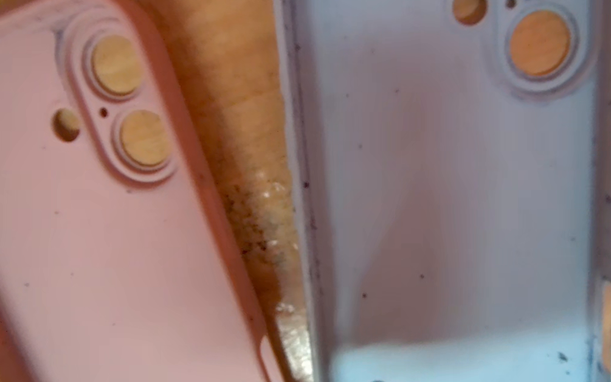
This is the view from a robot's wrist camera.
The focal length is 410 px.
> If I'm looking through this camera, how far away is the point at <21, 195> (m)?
Around 0.115 m
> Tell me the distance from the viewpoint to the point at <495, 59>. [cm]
Around 8.8 cm
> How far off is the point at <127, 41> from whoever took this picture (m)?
Around 0.104 m
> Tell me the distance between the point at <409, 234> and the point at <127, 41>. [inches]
Around 3.2 in
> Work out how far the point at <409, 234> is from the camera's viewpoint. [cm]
Around 10.0 cm
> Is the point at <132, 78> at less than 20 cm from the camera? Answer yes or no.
Yes
